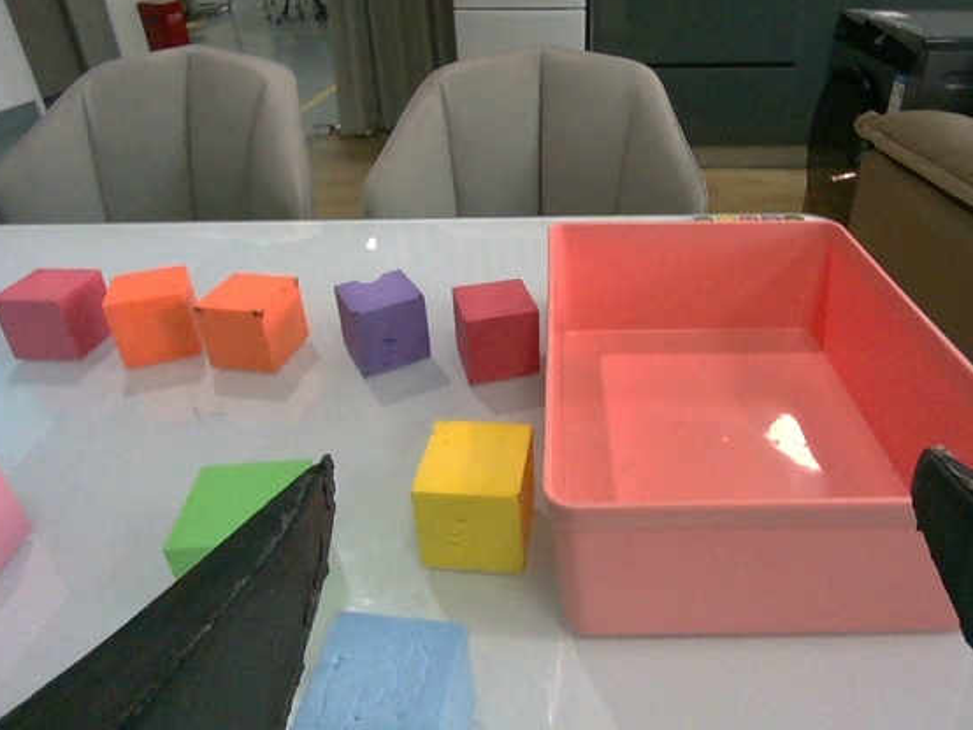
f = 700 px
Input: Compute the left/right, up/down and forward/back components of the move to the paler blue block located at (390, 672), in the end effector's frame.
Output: Left: 2.7 inches, down: 7.9 inches, forward: 3.9 inches
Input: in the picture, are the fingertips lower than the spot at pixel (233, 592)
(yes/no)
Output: No
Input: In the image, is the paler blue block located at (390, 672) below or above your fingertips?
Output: Below
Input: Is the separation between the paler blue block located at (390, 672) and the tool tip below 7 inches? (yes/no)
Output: No
